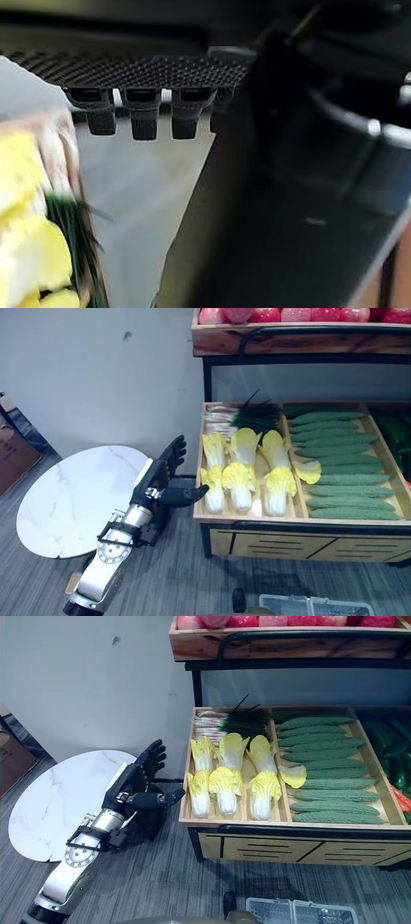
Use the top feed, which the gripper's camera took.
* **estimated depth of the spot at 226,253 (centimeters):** 6
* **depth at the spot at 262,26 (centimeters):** 6
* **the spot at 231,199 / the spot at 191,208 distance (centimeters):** 2
